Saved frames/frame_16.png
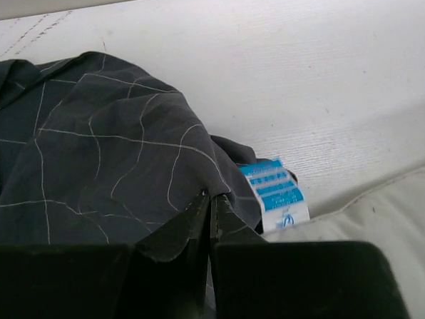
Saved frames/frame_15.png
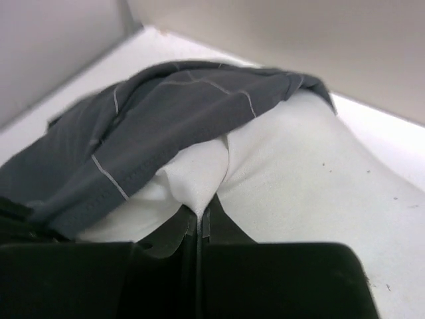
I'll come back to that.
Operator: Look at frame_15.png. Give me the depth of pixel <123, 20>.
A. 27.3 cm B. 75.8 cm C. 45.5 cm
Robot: B.
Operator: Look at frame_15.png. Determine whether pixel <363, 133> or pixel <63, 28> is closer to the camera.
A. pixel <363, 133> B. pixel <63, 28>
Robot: A.
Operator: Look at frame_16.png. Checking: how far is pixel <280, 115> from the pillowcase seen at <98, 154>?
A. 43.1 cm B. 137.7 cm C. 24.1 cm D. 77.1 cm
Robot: C.
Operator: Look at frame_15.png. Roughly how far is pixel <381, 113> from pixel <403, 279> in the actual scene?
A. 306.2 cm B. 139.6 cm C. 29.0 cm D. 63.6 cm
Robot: C.
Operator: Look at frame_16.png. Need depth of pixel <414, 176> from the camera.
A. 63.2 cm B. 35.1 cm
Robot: B.
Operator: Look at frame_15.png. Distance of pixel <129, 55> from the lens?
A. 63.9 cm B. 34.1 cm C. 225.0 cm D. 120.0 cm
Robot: A.
